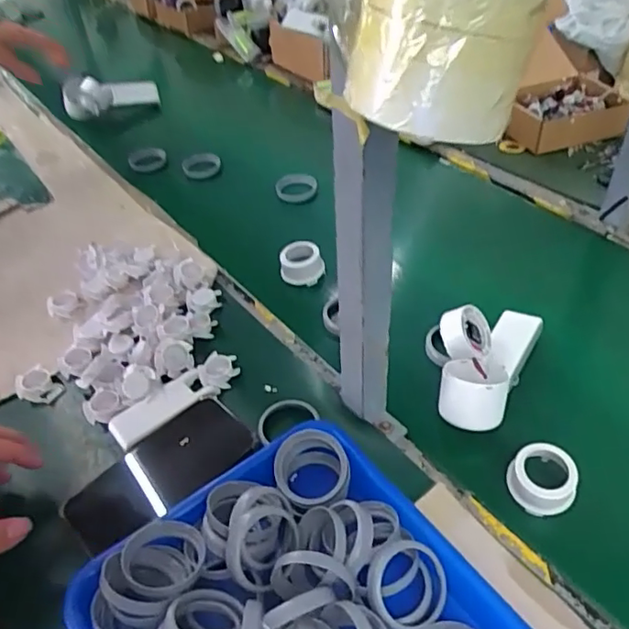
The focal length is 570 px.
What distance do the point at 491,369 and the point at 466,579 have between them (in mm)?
208

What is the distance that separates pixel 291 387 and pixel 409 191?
1.830 ft

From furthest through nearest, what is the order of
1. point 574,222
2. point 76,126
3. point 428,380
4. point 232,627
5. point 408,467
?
point 76,126 → point 428,380 → point 574,222 → point 408,467 → point 232,627

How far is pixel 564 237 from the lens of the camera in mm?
792

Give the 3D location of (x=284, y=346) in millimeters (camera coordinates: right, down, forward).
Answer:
(-32, 34, 619)

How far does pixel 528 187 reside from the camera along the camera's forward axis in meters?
0.823

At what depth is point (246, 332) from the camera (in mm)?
639

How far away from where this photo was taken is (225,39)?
1417mm

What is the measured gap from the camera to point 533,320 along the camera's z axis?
1.945 ft

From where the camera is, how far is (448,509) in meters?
0.468

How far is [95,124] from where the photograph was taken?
1.203 m

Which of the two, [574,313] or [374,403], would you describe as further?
[574,313]

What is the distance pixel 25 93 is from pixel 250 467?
1.126m

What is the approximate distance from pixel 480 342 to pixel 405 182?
0.514m

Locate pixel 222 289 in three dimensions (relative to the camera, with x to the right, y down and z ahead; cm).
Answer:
(-11.2, -3.1, 69.4)

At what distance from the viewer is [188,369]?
591 mm

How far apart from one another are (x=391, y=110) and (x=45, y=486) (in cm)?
47.4

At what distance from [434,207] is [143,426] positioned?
2.088ft

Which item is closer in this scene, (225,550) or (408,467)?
(225,550)

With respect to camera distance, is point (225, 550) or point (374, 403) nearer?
point (225, 550)

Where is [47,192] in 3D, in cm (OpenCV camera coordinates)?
(-44.2, -20.2, 94.5)

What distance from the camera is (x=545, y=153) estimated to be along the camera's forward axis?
90.6cm

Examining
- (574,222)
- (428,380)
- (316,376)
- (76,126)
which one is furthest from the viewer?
(76,126)
